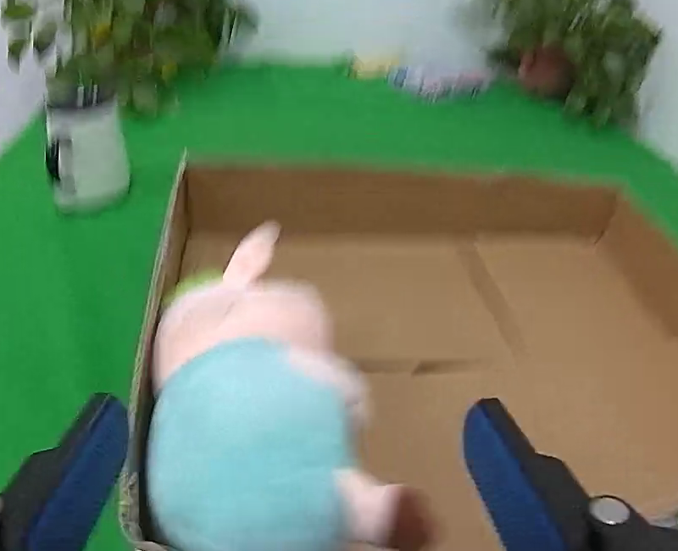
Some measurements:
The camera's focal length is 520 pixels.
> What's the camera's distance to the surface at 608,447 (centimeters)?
The range from the camera to the surface at 608,447 is 29.6 centimeters.
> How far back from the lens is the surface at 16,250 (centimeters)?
The z-distance from the camera to the surface at 16,250 is 41.5 centimeters.
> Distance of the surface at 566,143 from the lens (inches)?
Looking through the camera, the surface at 566,143 is about 31.6 inches away.
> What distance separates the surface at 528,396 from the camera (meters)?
From the viewpoint of this photo, the surface at 528,396 is 0.329 meters away.
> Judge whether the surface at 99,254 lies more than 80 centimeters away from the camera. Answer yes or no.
No
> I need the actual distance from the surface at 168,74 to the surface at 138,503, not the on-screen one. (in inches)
distance from the surface at 168,74 to the surface at 138,503 is roughly 34.3 inches
